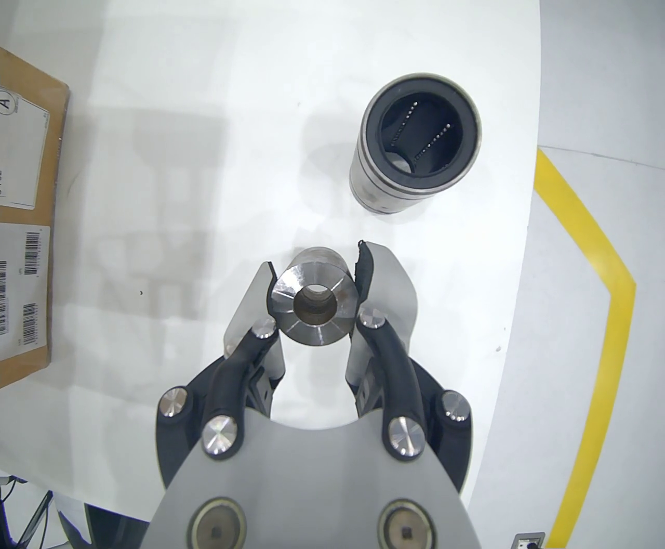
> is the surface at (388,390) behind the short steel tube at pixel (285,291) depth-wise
No
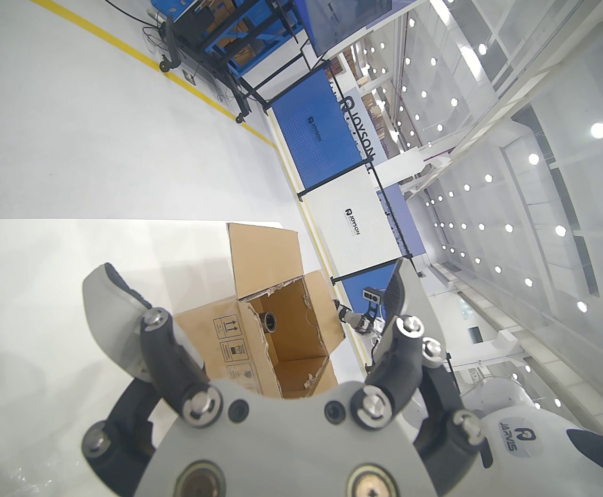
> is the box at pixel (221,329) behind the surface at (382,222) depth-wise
No
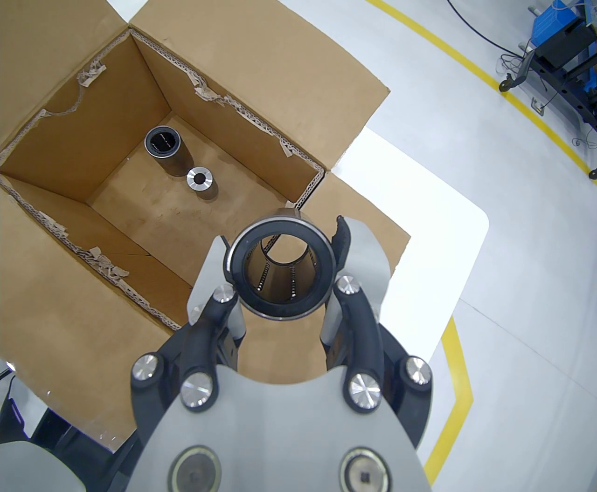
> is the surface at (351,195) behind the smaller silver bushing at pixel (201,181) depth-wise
No
